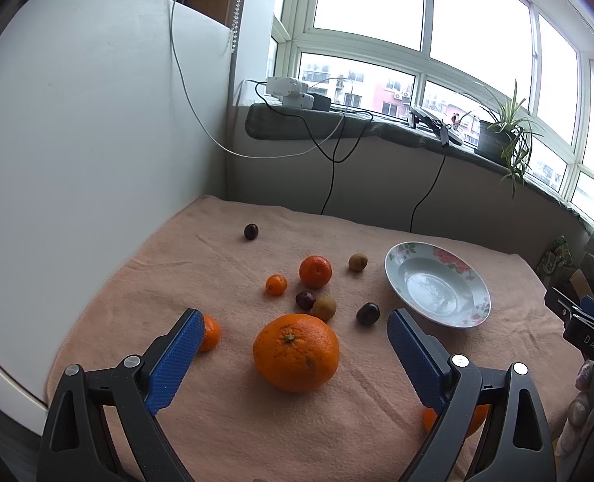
[INFO] lens-to-power strip seen at [289, 91] distance: 494 millimeters.
[INFO] proximity winner the mandarin seen at [315, 271] vs the large orange seen at [295, 351]: The large orange.
[INFO] depth reading for the pink towel seen at [230, 422]: 150 millimeters.
[INFO] camera proximity the surface at [296, 113] vs the surface at [415, 353]: The surface at [415, 353].
